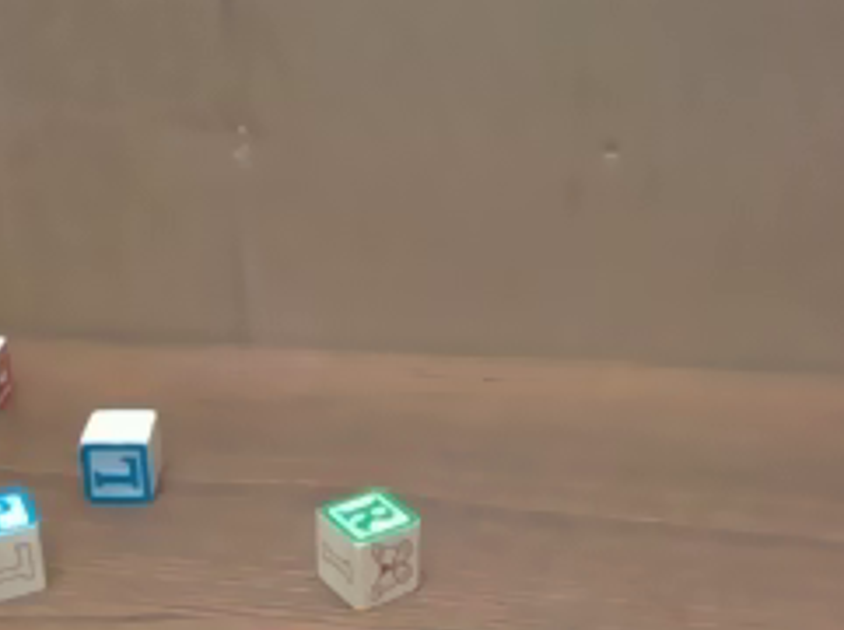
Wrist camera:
<question>What width must the gripper clear to close on the green-faced cube at x=365, y=523?
Options: 8 cm | 4 cm</question>
<answer>4 cm</answer>
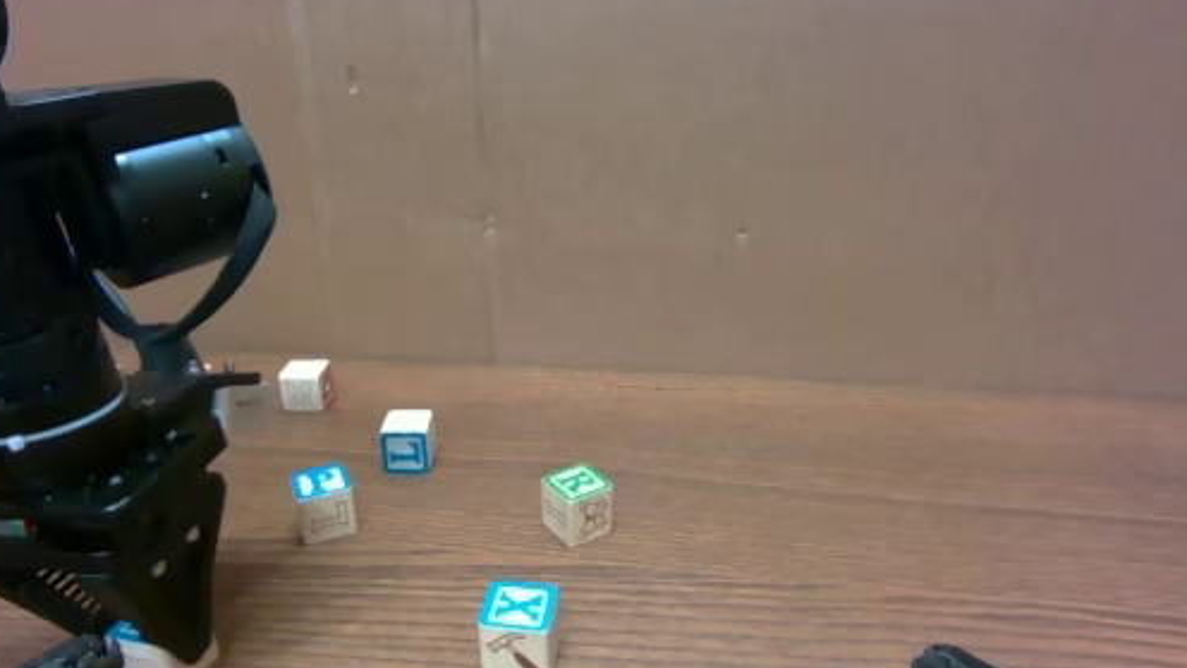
<question>What width must the gripper clear to close on the cream cube at x=575, y=487?
Options: 2 cm | 4 cm</question>
<answer>4 cm</answer>
